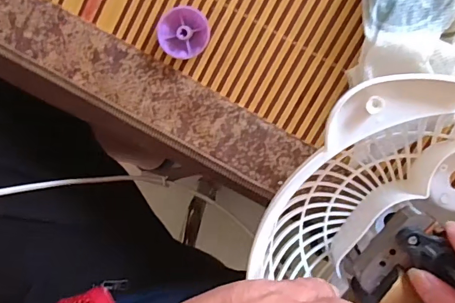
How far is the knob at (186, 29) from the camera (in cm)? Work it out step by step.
Endpoints: (183, 5), (183, 60)
Actual span ≈ 3.8 cm
Apparent span = 60 − 5 = 55 px
Focal length ≈ 410 px
Depth = focal length × actual span / apparent span = 410 × 3.8 / 55 = 28.3 cm
